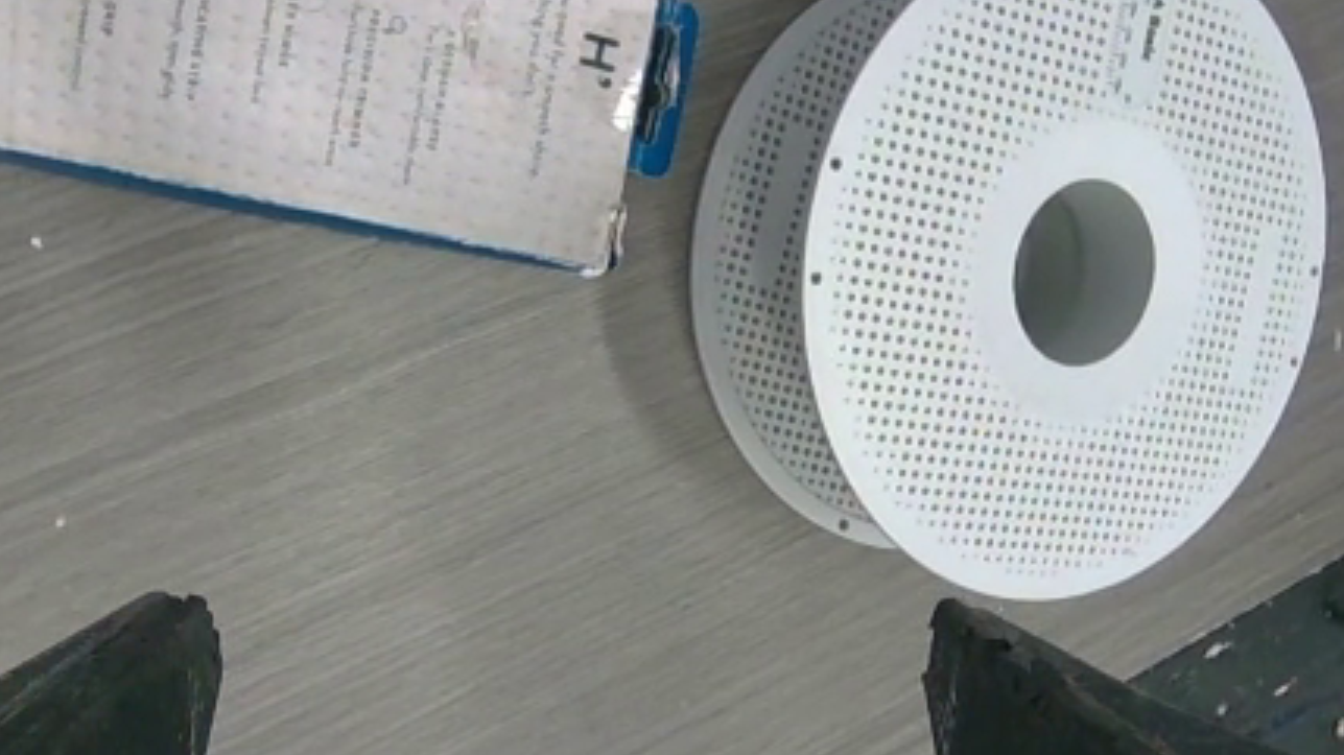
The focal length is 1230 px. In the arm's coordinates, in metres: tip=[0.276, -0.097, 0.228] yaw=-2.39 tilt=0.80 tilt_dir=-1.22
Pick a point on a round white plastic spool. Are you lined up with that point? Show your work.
Round white plastic spool: pixel (762, 170)
Going straight down, the gripper lands at: (287, 419)
Gap right in the image: about 0.148 m
Gap up in the image: about 0.072 m
Image right, in the arm's axes = (cos(yaw), sin(yaw)) = (cos(-2.39), sin(-2.39)) = (-0.731, -0.683)
Image up, in the arm's axes = (-sin(yaw), cos(yaw)) = (0.683, -0.731)
Move = gap right * image right + gap up * image up = 0.148 * (-0.731, -0.683) + 0.072 * (0.683, -0.731) = (-0.059, -0.154) m
New position = tip + move = (0.276, -0.097) + (-0.059, -0.154) = (0.217, -0.251) m
Distance to move = sqrt((-0.059)^2 + (-0.154)^2) = 0.165 m
Lined up (within 0.02 m)? 0.165 >= 0.02, so no
